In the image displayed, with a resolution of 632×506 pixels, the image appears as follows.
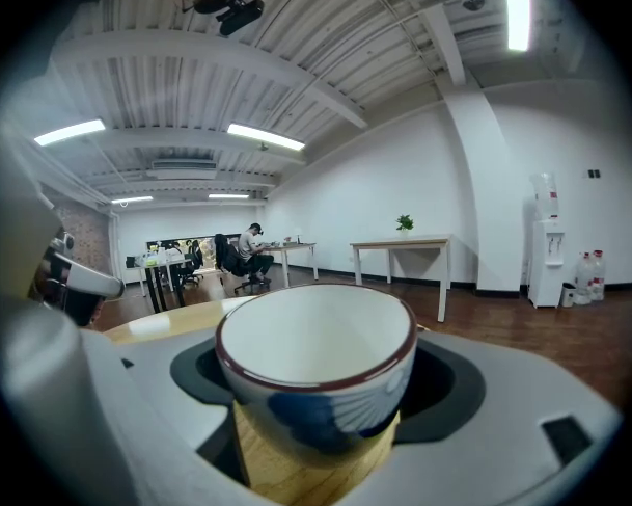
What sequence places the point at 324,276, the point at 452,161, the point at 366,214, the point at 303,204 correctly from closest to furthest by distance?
the point at 452,161
the point at 366,214
the point at 324,276
the point at 303,204

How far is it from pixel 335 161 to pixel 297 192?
4.825 feet

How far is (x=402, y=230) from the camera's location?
177.5 cm

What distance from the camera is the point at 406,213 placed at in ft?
7.152

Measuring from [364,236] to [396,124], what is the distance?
1.979 metres

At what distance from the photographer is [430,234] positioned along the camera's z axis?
6.447ft

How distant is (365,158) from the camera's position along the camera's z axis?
2.492 metres

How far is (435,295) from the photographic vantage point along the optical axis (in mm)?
1733

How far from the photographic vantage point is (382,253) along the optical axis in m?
2.576

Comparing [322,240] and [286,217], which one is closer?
[322,240]

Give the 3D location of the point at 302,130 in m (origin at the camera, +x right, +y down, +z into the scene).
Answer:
(-0.265, -2.395, 2.643)

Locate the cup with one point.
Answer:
[316,365]

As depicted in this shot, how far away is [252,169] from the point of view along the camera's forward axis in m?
4.101

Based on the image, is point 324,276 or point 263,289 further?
point 324,276

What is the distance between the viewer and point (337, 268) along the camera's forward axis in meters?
3.471

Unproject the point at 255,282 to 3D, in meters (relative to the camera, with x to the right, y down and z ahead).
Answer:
(-1.146, 0.555, 2.890)

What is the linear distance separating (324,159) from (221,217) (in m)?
3.896

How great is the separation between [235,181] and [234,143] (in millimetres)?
1873
